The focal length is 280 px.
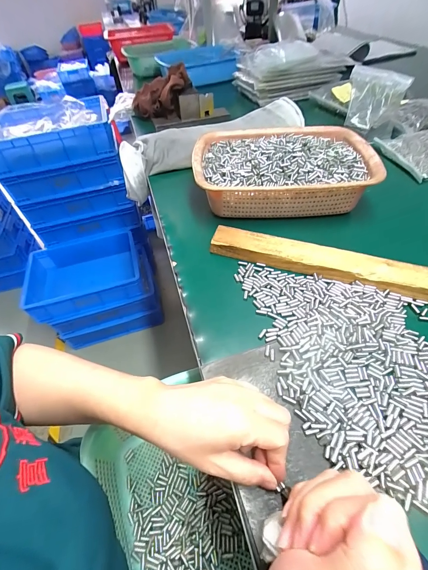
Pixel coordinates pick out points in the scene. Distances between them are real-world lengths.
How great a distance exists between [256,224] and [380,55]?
1005mm

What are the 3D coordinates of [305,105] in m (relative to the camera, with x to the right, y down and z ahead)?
(0.274, -0.537, 0.836)

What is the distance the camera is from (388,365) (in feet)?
0.949

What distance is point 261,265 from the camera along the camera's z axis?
1.297 feet

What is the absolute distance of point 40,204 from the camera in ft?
3.329

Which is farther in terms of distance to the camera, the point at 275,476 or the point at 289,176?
the point at 289,176

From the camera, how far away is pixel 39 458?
17.6 centimetres

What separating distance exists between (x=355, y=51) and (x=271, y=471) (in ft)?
4.060

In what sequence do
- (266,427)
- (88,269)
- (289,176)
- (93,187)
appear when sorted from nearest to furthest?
1. (266,427)
2. (289,176)
3. (93,187)
4. (88,269)

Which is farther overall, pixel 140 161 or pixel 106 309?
pixel 106 309

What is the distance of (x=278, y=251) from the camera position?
0.386 m

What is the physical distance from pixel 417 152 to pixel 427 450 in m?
0.543

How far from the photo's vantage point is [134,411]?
0.757 ft

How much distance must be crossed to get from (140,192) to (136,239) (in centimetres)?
66.6

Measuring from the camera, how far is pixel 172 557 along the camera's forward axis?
0.318 meters

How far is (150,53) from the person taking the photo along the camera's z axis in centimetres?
99.1

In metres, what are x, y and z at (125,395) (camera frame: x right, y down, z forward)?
(-0.076, 0.096, 0.242)

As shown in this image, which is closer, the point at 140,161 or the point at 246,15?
the point at 140,161

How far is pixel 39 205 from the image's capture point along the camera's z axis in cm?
101.7

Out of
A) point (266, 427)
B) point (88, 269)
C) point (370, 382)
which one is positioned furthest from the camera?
point (88, 269)

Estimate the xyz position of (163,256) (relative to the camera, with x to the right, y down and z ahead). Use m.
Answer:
(-0.276, -0.158, 1.538)

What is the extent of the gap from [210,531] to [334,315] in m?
0.298

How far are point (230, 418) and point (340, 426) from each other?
0.112 metres
